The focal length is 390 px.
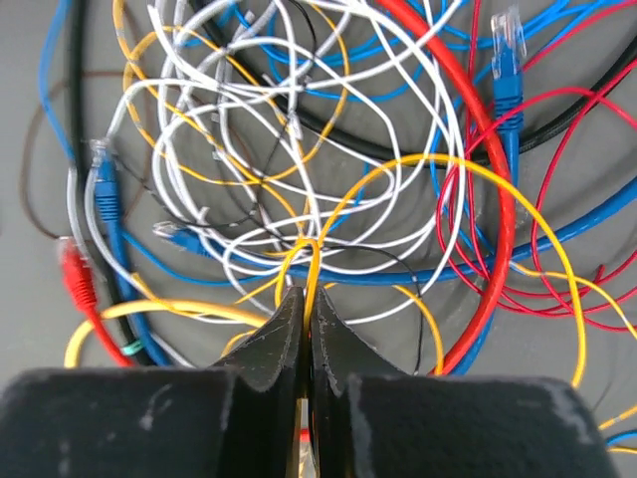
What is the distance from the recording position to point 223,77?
0.18 meters

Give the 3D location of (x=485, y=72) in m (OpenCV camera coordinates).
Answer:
(0.069, -0.070, 0.160)

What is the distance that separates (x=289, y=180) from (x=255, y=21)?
7.2 cm

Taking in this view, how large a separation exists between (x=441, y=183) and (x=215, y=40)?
121 millimetres

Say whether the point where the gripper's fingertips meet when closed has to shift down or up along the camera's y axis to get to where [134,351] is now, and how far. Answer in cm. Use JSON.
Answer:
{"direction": "down", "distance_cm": 4.4}

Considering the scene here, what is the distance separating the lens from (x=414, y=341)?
200 mm

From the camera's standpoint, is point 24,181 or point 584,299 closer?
point 584,299

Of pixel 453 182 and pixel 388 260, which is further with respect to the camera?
pixel 388 260

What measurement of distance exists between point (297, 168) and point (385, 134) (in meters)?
0.04

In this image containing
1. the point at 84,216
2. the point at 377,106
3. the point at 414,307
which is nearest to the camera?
the point at 377,106

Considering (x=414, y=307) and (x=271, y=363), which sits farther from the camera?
(x=414, y=307)

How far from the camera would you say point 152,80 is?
174mm

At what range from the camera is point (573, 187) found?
6.61 inches

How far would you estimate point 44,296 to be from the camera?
243 mm

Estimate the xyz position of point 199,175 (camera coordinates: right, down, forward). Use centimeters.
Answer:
(-5.9, -3.3, 19.2)

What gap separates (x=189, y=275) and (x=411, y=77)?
15.0 cm

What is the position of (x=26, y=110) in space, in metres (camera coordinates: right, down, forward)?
(-0.161, -0.073, 0.212)

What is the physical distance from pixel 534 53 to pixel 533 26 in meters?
0.01

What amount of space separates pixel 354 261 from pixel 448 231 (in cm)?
4.6

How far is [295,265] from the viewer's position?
19.5 centimetres

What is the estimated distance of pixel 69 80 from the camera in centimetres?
19.8

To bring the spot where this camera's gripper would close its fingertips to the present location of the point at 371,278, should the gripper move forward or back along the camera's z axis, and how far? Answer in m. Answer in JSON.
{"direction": "forward", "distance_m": 0.038}

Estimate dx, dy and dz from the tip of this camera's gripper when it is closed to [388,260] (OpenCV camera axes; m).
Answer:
(0.038, -0.011, 0.040)

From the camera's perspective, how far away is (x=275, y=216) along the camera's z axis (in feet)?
0.64

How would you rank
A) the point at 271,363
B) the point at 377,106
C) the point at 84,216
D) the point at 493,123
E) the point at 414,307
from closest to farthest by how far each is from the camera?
1. the point at 271,363
2. the point at 493,123
3. the point at 377,106
4. the point at 414,307
5. the point at 84,216

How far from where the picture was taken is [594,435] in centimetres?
3.2

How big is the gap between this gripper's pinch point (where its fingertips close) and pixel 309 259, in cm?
4.3
